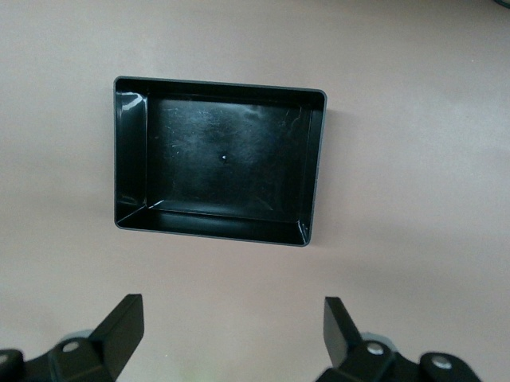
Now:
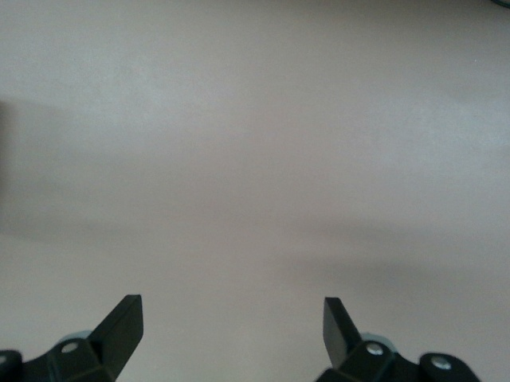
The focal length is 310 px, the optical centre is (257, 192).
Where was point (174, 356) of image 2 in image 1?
[162, 325]
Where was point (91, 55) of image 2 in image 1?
[98, 36]
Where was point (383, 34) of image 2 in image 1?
[381, 30]
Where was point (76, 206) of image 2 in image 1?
[78, 179]
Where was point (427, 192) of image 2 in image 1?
[414, 189]
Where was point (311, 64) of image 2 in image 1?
[307, 56]
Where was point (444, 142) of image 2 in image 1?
[434, 140]
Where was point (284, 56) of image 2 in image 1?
[281, 47]
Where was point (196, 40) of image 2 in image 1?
[198, 27]
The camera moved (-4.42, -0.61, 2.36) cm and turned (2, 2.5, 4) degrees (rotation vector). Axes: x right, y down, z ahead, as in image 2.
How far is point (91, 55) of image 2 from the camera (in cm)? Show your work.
Match in image 1: (98, 36)
Lens distortion: small
Without the rotation = (98, 36) rotated by (-2, -2.5, -4) degrees = (73, 58)
Disparity in x = 73 - 91 = -18 px
Pixels from centre = 73 - 257 = -184 px
Depth = (focal length * move right - pixels from centre * move ahead) / disparity = (310 * (-4.42) - (-184) * 2.36) / (-18) = (-1370.2 - (-434.24)) / (-18) = -935.96 / (-18) = 52.0 cm
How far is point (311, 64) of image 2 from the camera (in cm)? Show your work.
Match in image 1: (307, 56)
Lens distortion: small
Without the rotation = (307, 56) rotated by (-2, -2.5, -4) degrees = (284, 67)
Disparity in x = 284 - 311 = -27 px
Pixels from centre = 284 - 257 = 27 px
Depth = (focal length * move right - pixels from centre * move ahead) / disparity = (310 * (-4.42) - 27 * 2.36) / (-27) = (-1370.2 - 63.72) / (-27) = -1433.92 / (-27) = 53.1 cm
